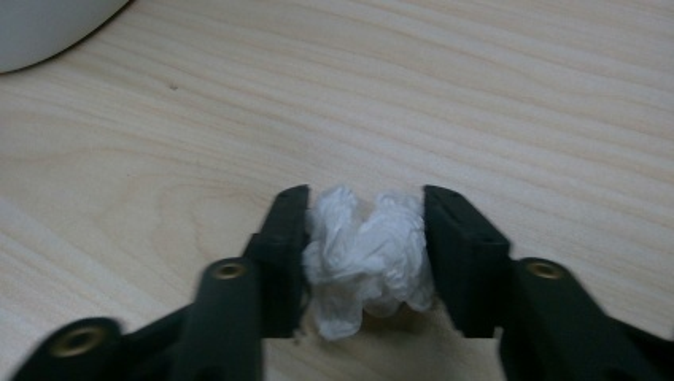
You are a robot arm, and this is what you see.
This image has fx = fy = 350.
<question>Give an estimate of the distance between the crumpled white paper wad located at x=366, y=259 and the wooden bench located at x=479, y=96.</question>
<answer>~93 mm</answer>
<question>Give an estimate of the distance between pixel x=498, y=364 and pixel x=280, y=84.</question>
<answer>~121 mm</answer>
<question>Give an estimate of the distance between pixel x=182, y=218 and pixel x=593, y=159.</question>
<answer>~146 mm</answer>
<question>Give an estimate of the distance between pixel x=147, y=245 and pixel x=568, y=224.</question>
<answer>~139 mm</answer>
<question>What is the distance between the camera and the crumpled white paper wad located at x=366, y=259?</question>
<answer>~76 mm</answer>
